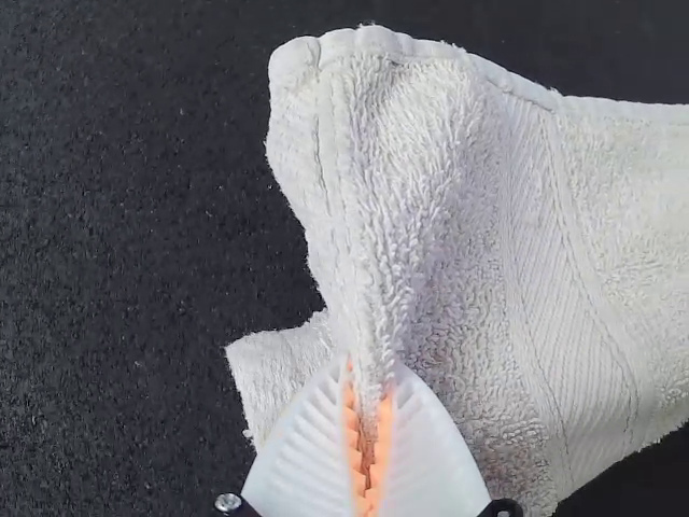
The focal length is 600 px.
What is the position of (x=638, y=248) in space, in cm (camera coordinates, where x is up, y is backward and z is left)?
(0.6, -14.4, -7.1)

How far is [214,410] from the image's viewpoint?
0.478 ft

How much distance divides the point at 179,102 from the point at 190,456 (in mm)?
100

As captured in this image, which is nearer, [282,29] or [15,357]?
[15,357]

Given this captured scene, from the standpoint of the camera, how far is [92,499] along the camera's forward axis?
13.6cm

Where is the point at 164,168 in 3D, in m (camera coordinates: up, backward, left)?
(0.028, -0.157, 0.059)

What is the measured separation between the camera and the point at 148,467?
0.140m

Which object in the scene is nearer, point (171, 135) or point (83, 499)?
point (83, 499)

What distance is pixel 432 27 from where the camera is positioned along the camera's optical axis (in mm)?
177

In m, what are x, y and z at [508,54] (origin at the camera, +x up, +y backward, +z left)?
(0.070, -0.178, -0.045)

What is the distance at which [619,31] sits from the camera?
7.37 inches

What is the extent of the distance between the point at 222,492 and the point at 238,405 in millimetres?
24

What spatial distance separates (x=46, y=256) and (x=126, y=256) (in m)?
0.027

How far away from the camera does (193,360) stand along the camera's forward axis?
14.8 centimetres

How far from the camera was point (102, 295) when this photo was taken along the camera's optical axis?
0.485 ft

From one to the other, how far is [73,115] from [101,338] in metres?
0.070

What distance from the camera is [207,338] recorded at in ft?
0.490

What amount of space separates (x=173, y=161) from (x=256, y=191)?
26 mm

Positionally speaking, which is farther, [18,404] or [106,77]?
[106,77]

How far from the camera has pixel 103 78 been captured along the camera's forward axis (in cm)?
16.1
